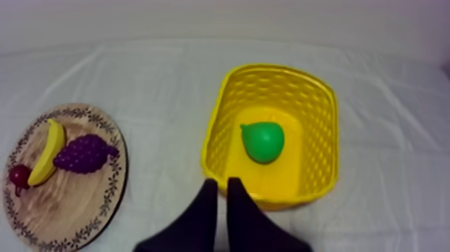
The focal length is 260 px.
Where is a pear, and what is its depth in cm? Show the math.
Location: (262, 141)
Opposite edges: (261, 122), (266, 163)
Size in the image = √((266 - 261)² + (163 - 122)²) = 41 px
Actual size ≈ 6.7 cm
Distance = focal length × actual size / size in the image = 260 × 6.7 / 41 = 42.5 cm
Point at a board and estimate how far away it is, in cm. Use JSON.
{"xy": [59, 207], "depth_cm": 37.0}
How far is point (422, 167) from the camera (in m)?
0.424
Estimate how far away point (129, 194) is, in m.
0.393
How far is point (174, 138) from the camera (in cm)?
44.5
